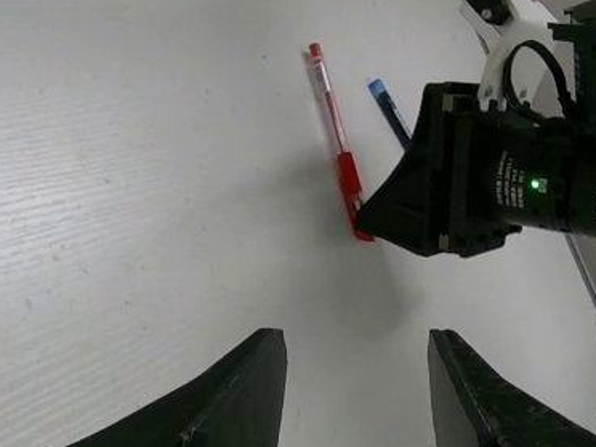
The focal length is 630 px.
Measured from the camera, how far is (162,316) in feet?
1.07

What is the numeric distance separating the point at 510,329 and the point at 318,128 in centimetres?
24.4

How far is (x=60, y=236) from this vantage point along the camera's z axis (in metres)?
0.31

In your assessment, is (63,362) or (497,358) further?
(497,358)

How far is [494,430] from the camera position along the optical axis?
8.0 cm

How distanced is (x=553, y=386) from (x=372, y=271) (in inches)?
9.33

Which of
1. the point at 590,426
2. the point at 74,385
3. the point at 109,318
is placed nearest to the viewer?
the point at 74,385

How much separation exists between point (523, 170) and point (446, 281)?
180 mm

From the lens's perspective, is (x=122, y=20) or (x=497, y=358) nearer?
(x=122, y=20)

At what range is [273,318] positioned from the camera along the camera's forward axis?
37.0 cm

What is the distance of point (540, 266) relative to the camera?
594 millimetres

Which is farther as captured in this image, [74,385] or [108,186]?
[108,186]

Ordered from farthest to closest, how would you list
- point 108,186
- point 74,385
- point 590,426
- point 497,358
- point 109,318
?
point 590,426, point 497,358, point 108,186, point 109,318, point 74,385

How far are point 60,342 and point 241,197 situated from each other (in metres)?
0.14

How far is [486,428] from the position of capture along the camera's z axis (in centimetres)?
8.0

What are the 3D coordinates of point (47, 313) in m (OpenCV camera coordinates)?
(-0.111, 0.041, 0.292)

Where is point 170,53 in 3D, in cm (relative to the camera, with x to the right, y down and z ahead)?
(-7.3, -9.9, 38.7)

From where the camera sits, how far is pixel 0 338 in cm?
27.7

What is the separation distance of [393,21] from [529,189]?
0.953 ft

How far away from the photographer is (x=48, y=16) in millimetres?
344

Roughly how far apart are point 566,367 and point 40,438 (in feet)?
1.54

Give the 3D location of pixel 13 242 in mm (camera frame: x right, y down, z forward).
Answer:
(-125, 9, 295)

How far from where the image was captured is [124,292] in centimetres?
31.8
